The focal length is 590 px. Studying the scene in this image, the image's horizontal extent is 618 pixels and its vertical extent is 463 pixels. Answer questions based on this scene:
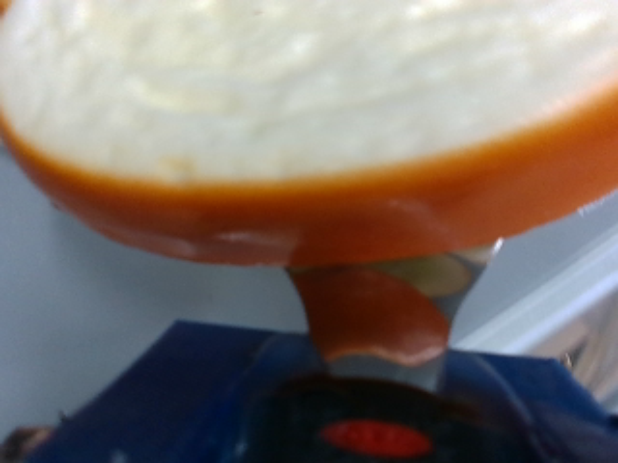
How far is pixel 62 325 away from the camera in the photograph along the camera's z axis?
0.138m

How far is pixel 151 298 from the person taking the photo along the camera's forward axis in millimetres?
140

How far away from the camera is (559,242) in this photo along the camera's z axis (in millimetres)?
144

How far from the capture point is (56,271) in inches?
5.62

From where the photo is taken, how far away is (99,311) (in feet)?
0.455

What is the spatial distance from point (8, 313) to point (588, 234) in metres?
0.140

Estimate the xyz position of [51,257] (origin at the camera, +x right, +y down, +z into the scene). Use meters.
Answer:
(-0.065, 0.007, 0.144)

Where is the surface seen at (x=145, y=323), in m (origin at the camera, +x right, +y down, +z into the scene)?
(-0.040, 0.022, 0.138)

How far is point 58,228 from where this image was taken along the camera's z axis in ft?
0.482

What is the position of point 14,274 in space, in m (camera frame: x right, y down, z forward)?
(-0.073, 0.011, 0.143)

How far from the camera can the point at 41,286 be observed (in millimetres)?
141

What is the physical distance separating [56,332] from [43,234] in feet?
0.084

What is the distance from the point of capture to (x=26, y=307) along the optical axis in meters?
0.139

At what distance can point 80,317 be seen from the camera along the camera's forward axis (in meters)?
0.138
